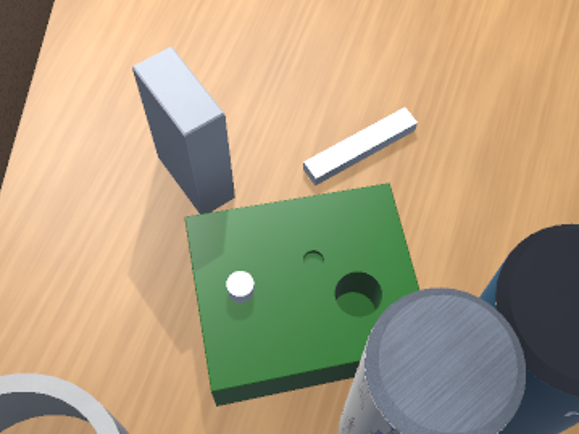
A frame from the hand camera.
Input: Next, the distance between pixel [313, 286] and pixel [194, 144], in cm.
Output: 8.6
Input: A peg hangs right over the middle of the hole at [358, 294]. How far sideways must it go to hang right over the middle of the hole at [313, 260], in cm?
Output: 2.7
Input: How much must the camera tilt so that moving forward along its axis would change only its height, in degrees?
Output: 26
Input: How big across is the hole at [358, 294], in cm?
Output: 2.3
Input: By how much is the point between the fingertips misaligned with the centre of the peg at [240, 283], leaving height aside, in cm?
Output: 12.5
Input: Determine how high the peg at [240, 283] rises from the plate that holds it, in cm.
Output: 0.9
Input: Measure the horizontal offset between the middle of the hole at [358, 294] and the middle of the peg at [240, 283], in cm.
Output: 5.5
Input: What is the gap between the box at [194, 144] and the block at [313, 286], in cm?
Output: 1.2
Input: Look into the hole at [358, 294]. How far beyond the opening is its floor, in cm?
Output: 2.9
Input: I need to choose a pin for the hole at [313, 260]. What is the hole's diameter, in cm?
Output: 1.0
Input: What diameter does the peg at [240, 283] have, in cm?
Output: 1.2
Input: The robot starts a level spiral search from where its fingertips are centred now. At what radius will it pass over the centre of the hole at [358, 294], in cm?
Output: 12.0
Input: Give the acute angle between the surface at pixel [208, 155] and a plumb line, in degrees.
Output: 0
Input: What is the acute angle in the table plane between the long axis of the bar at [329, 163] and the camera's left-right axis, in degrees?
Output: 32
